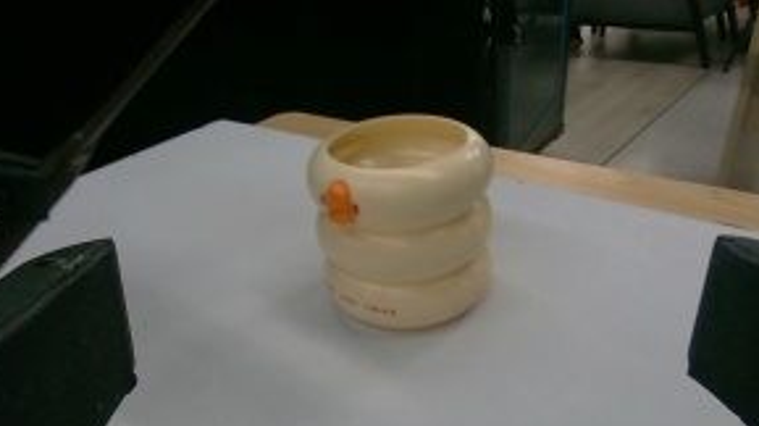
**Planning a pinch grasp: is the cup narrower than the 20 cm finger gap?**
Yes.

